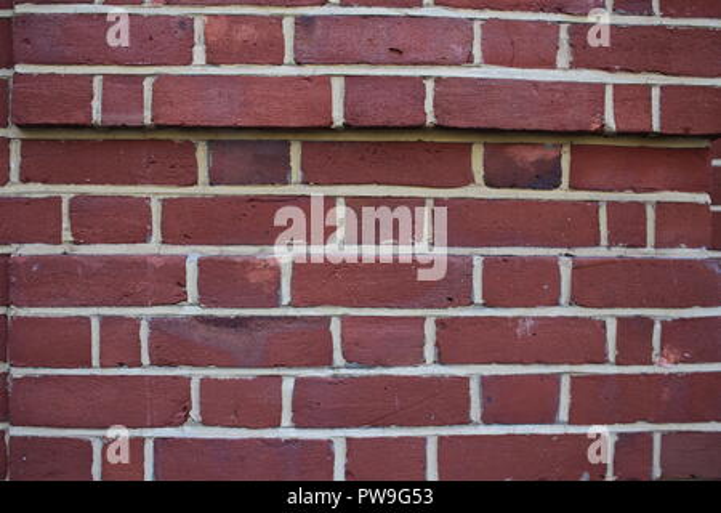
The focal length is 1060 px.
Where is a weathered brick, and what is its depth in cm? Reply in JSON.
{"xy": [241, 342], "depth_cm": 121.1}
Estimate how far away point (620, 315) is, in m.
1.234
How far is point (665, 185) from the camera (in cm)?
124.1
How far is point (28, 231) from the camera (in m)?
1.208
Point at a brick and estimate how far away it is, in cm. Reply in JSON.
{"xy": [382, 284], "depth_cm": 121.8}
